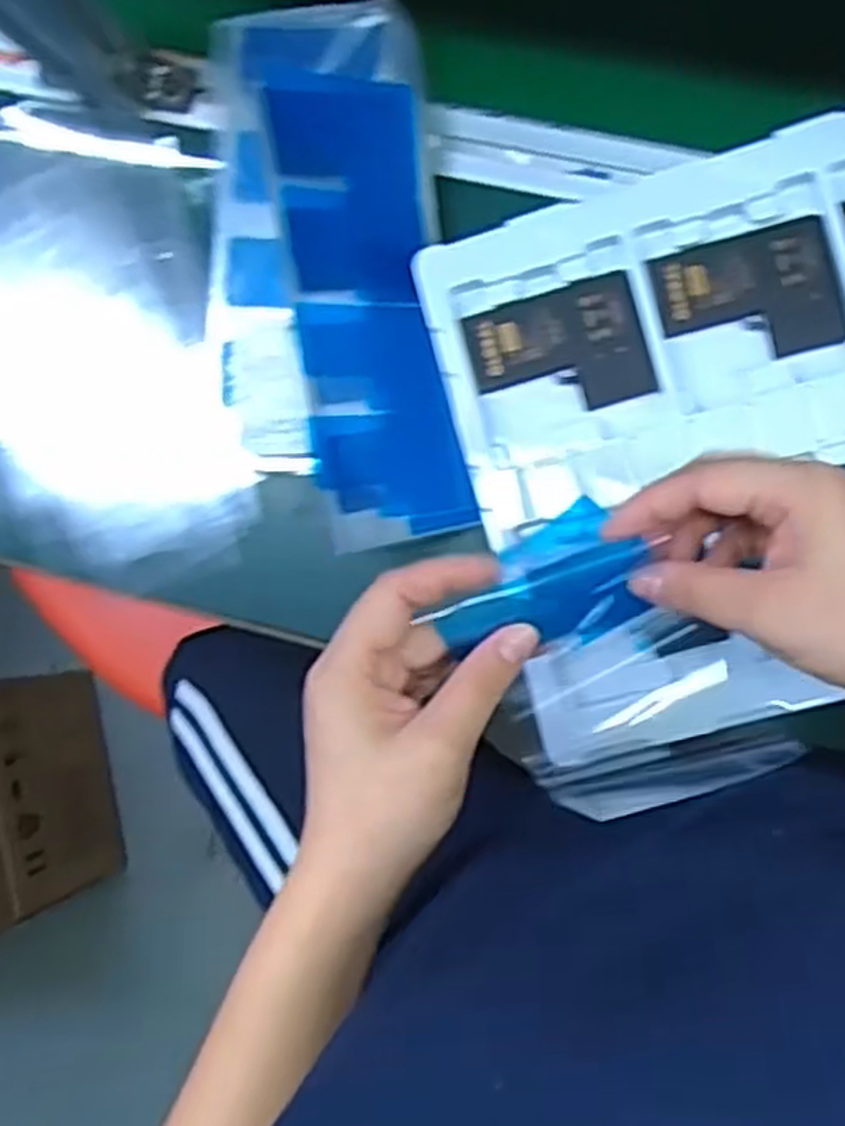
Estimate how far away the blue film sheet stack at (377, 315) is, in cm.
53.7
